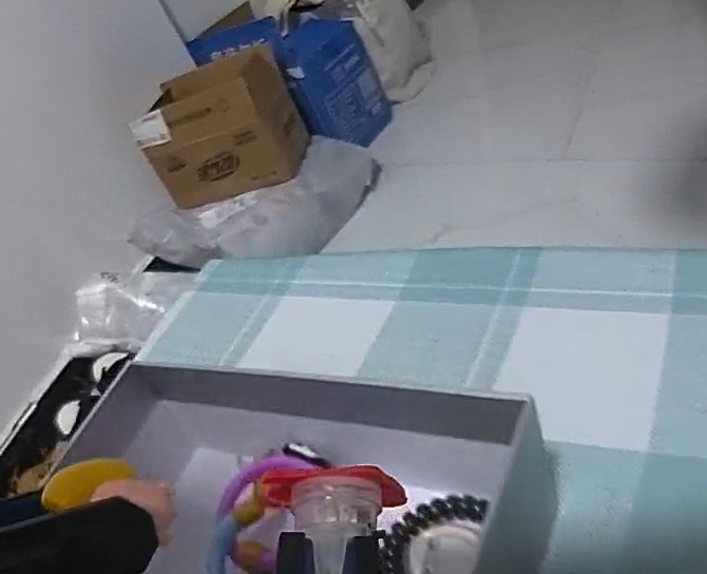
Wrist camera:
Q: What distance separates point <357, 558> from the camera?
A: 104 millimetres
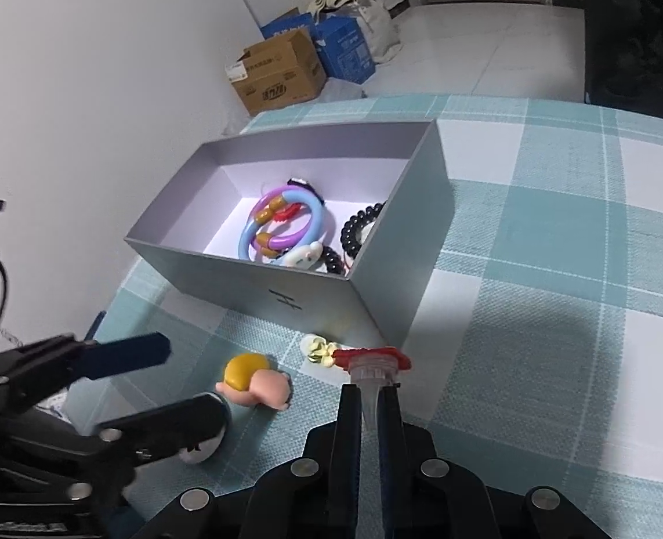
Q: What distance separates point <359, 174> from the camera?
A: 209 millimetres
